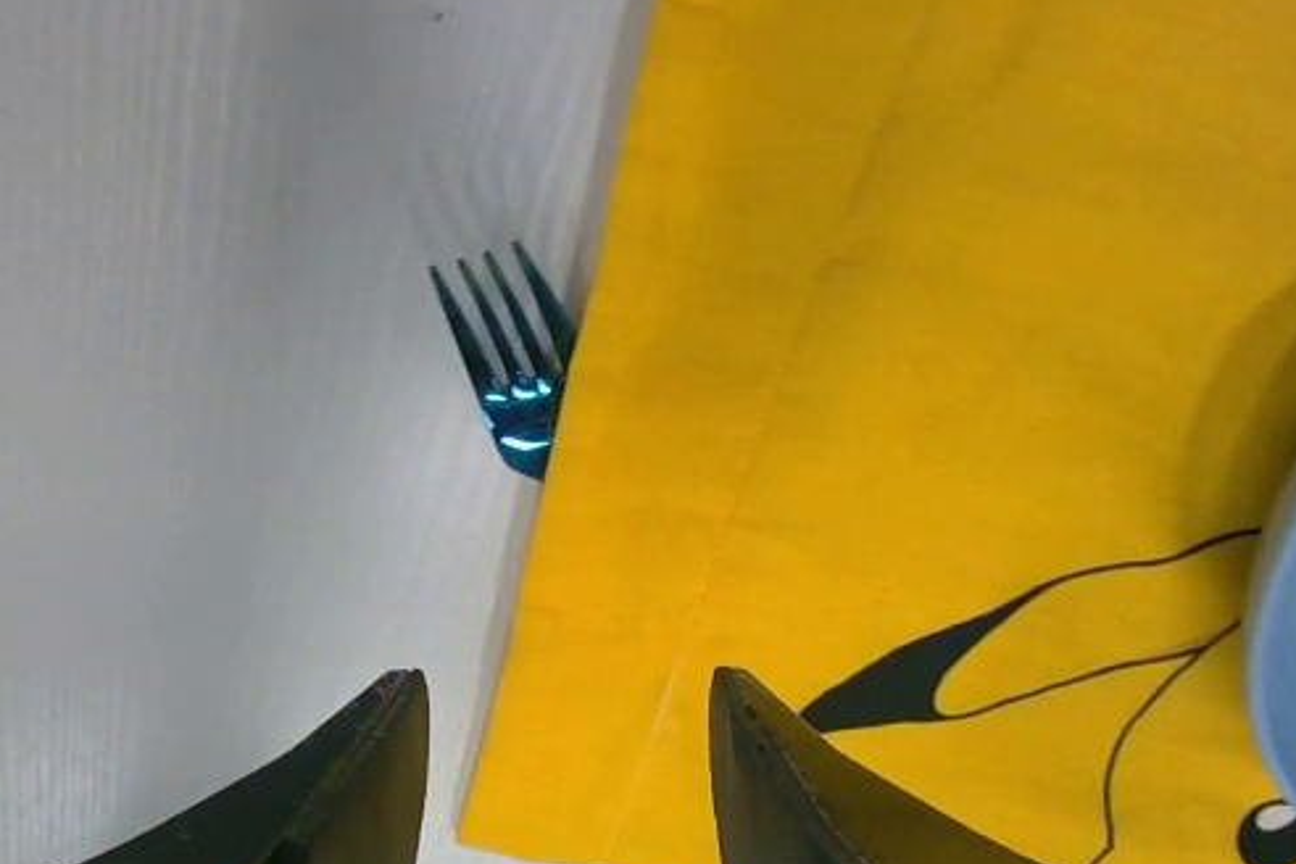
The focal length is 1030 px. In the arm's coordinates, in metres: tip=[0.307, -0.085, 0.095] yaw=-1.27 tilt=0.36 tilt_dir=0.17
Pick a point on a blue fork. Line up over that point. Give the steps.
Blue fork: pixel (514, 367)
Spot straight below the gripper: (550, 475)
Error right in the picture ~ -0.006 m
Error up in the picture ~ 0.024 m
Picture right, in the arm's axes = (cos(yaw), sin(yaw)) = (cos(-1.27), sin(-1.27)) = (0.296, -0.955)
Picture up, in the arm's axes = (-sin(yaw), cos(yaw)) = (0.955, 0.296)
Move = error right * picture right + error up * picture up = -0.006 * (0.296, -0.955) + 0.024 * (0.955, 0.296) = (0.021, 0.013) m
New position = tip + move = (0.307, -0.085) + (0.021, 0.013) = (0.328, -0.072) m
Length of the move = sqrt(0.021**2 + 0.013**2) = 0.025 m
Lined up already (within 0.02 m)? 0.025 >= 0.02, so no
